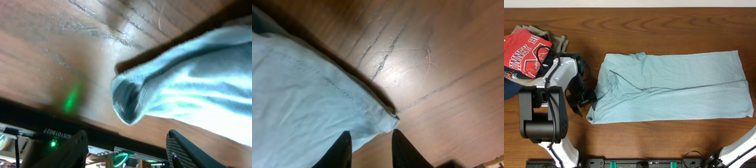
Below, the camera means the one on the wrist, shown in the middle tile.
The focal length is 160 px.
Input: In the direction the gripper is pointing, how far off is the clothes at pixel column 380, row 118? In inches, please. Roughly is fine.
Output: 2 inches
